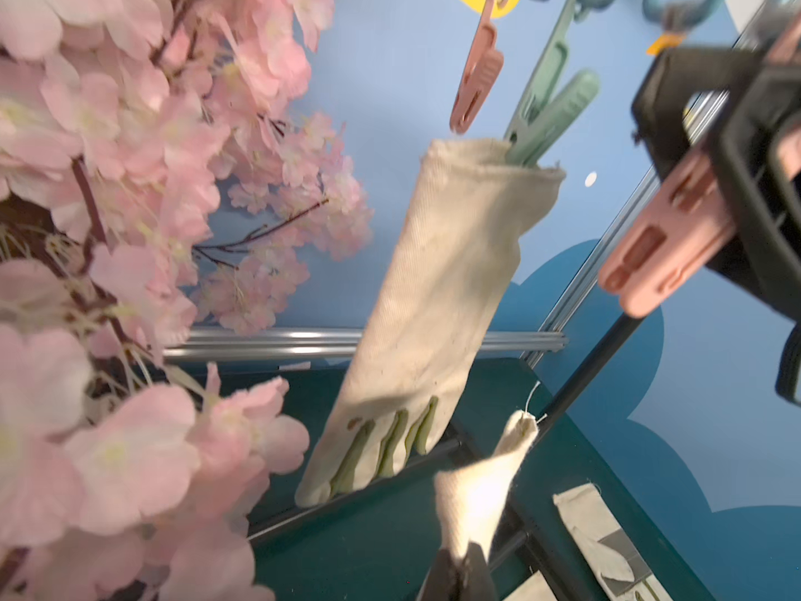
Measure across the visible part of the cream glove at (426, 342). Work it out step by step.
Actual span ≈ 16.7 cm
Edges: (376, 475), (503, 141)
Span in the image = √((503 - 376)² + (475 - 141)²) = 357 px
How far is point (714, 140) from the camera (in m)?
0.083
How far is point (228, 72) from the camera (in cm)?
17.8
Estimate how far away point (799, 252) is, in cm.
10.0
